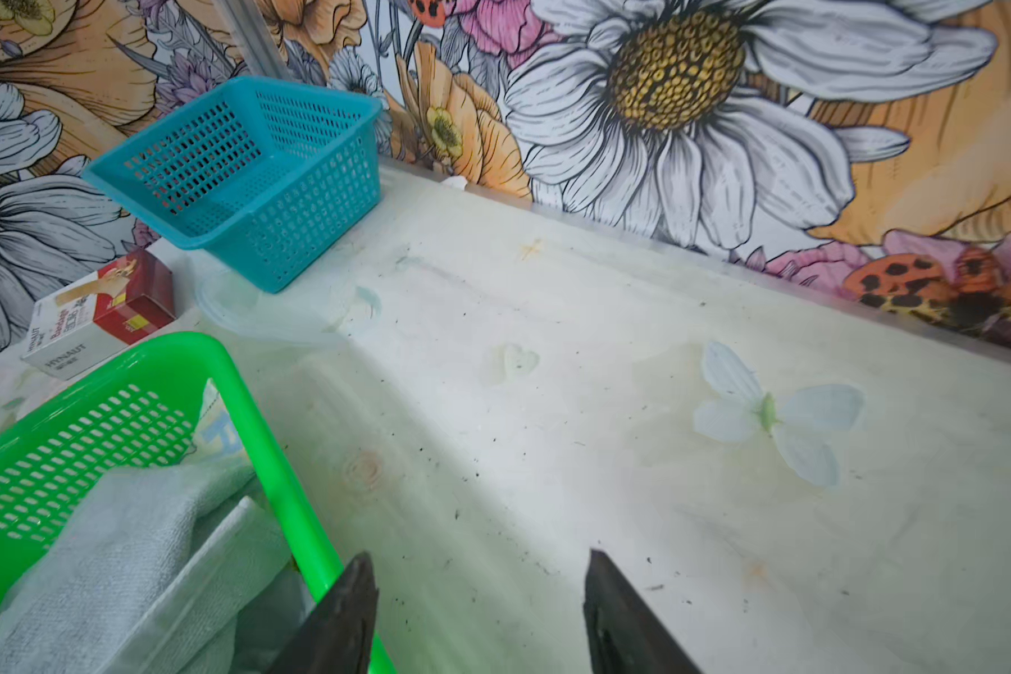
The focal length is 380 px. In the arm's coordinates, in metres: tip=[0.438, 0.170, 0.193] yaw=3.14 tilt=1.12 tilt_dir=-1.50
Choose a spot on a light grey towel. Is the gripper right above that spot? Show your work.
Light grey towel: at (165, 553)
Where the gripper would land: (521, 626)
Offset right in the picture ≈ -0.166 m
Offset up in the picture ≈ 0.025 m
Picture right, in the arm's axes = (cos(yaw), sin(yaw)) = (cos(3.14), sin(3.14)) = (-1.000, 0.002)
Picture up, in the arm's axes = (-sin(yaw), cos(yaw)) = (-0.002, -1.000)
Move = offset right · picture right + offset up · picture up = -0.166 · (-1.000, 0.002) + 0.025 · (-0.002, -1.000) = (0.166, -0.025) m
Target = tip + move = (0.438, 0.170) + (0.166, -0.025) = (0.604, 0.145) m
Length of the move = √(0.166² + (-0.025)²) = 0.168 m
Lined up (within 0.02 m)? 0.168 ≥ 0.02, so no
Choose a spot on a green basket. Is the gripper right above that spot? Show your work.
Green basket: at (121, 419)
Where the gripper would land: (521, 626)
Offset right in the picture ≈ -0.297 m
Offset up in the picture ≈ 0.128 m
Picture right, in the arm's axes = (cos(yaw), sin(yaw)) = (cos(3.14), sin(3.14)) = (-1.000, 0.002)
Picture up, in the arm's axes = (-sin(yaw), cos(yaw)) = (-0.002, -1.000)
Move = offset right · picture right + offset up · picture up = -0.297 · (-1.000, 0.002) + 0.128 · (-0.002, -1.000) = (0.297, -0.129) m
Target = tip + move = (0.438, 0.170) + (0.297, -0.129) = (0.735, 0.041) m
Length of the move = √(0.297² + (-0.129)²) = 0.324 m
Lined up (within 0.02 m)? 0.324 ≥ 0.02, so no
